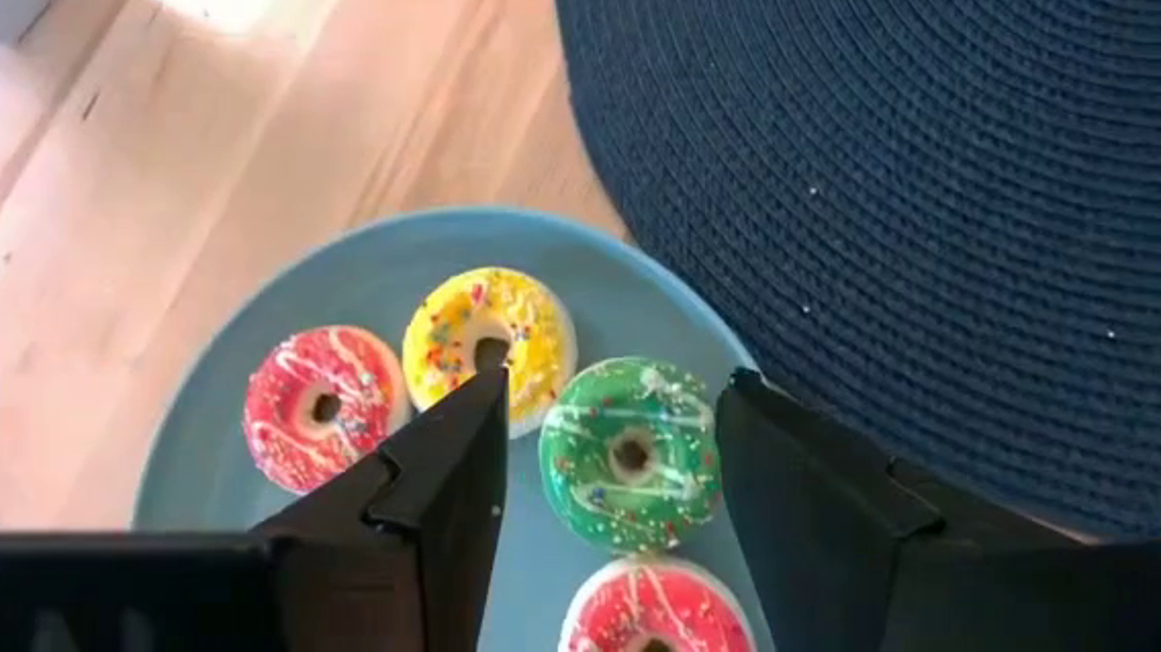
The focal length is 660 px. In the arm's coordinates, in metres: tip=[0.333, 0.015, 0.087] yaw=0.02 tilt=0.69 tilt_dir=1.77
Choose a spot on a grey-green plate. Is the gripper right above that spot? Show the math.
Grey-green plate: pixel (211, 469)
Spot straight below the gripper: (640, 446)
Gap right in the picture ≈ -0.132 m
Gap up in the picture ≈ -0.004 m
Picture right, in the arm's axes = (cos(yaw), sin(yaw)) = (cos(0.02), sin(0.02)) = (1.000, 0.020)
Picture up, in the arm's axes = (-sin(yaw), cos(yaw)) = (-0.020, 1.000)
Move = gap right × picture right + gap up × picture up = -0.132 × (1.000, 0.020) + (-0.004) × (-0.020, 1.000) = (-0.132, -0.007) m
New position = tip + move = (0.333, 0.015) + (-0.132, -0.007) = (0.201, 0.008) m
Distance to move = √((-0.132)² + (-0.007)²) = 0.132 m
Lined up (within 0.02 m)? 0.132 ≥ 0.02, so no
